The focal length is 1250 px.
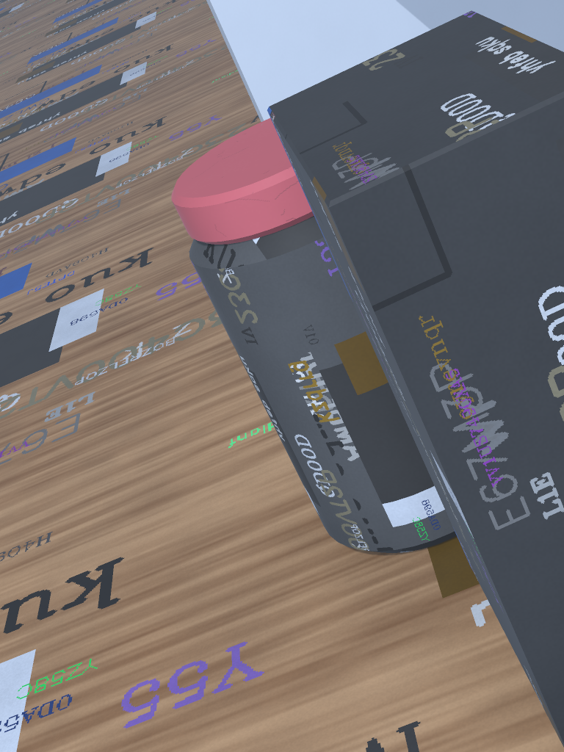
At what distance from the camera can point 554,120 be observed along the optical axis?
0.23 metres

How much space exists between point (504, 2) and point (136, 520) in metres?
0.29

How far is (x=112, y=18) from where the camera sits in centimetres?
181.2

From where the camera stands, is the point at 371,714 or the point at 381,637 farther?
the point at 381,637

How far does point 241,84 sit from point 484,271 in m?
0.87

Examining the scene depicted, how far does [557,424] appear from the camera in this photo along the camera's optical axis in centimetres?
25.0

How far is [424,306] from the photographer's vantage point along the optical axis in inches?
9.30

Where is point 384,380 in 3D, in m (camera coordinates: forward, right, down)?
(0.354, 0.029, 0.001)

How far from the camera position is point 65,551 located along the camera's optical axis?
0.48m

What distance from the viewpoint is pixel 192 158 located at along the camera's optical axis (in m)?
0.92

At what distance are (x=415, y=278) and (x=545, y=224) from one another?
2.6 cm

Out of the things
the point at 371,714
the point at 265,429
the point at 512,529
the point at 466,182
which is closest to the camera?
the point at 466,182

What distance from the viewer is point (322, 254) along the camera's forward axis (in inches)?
13.27

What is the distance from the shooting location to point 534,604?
0.875 feet

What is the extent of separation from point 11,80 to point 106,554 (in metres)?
1.35

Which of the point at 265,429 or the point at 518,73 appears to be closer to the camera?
the point at 518,73

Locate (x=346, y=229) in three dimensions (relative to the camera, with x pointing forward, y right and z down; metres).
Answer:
(0.228, 0.012, -0.027)

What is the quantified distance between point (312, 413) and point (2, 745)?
0.475 ft

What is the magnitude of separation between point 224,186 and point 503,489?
5.15 inches

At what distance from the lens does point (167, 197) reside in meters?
0.86

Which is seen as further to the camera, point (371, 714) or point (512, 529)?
point (371, 714)

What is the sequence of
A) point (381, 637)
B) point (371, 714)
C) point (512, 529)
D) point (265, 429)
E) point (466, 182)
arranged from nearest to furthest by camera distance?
point (466, 182), point (512, 529), point (371, 714), point (381, 637), point (265, 429)

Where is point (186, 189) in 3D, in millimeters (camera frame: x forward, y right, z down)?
(355, -27, -53)
